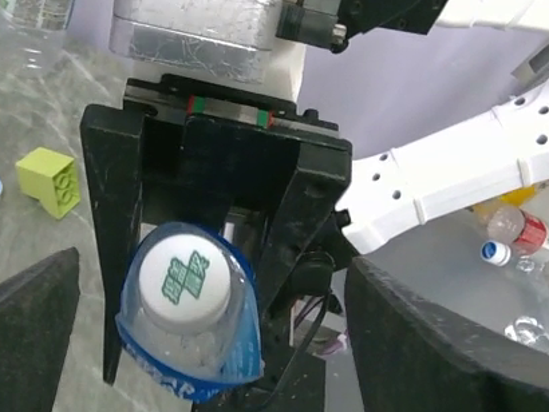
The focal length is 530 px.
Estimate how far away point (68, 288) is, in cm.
14.0
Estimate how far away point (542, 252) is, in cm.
74.9
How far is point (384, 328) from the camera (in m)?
0.108
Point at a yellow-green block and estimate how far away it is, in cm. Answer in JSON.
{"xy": [50, 178], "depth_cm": 43.5}
